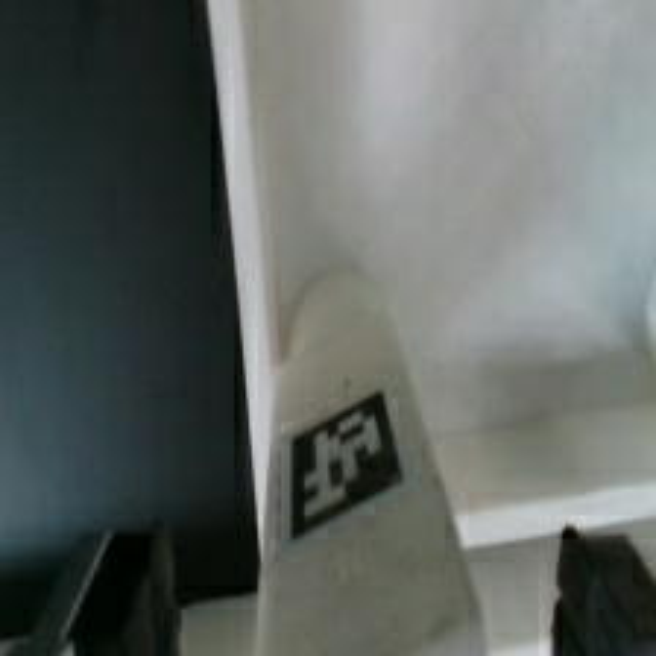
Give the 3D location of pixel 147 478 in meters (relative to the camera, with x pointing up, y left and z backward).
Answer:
(-0.029, 0.061, -0.154)

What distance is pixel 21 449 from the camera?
14.9 centimetres

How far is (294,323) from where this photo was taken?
143 mm

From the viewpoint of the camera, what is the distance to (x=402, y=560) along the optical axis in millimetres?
66

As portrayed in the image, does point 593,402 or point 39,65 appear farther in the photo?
point 593,402

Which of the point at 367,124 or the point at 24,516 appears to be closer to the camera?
the point at 367,124

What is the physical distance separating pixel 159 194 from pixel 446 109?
8.5cm

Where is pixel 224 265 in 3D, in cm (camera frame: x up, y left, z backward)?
(1.0, 3.3, -14.2)

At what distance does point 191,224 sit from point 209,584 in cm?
7.3

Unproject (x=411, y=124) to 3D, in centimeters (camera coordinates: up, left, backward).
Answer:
(3.3, -2.3, -13.5)

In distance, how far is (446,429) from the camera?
0.155 metres

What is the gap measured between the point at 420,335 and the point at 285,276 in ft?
0.145

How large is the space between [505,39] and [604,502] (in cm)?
8.1

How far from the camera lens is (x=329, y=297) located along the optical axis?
14.1cm

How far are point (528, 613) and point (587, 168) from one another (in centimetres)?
8.1

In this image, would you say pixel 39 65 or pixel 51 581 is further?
pixel 51 581

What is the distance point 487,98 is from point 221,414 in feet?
0.324

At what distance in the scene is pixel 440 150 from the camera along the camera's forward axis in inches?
5.39

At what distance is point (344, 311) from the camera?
0.140m

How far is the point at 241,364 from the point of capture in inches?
5.84

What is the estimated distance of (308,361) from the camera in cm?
11.2
